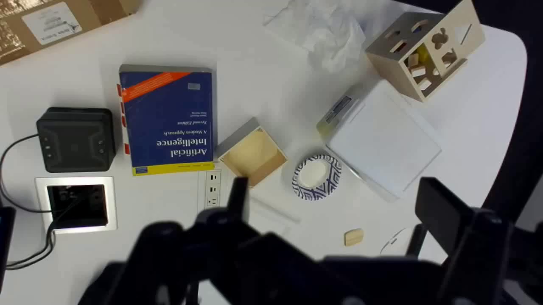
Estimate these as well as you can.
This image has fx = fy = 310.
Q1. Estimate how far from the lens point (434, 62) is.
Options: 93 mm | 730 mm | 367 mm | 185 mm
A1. 730 mm

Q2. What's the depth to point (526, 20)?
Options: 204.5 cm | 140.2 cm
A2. 204.5 cm

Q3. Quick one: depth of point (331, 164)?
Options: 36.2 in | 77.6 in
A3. 36.2 in

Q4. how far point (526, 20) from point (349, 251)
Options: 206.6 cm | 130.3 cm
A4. 206.6 cm

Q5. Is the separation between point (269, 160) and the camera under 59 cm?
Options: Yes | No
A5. No

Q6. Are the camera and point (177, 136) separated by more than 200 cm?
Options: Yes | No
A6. No

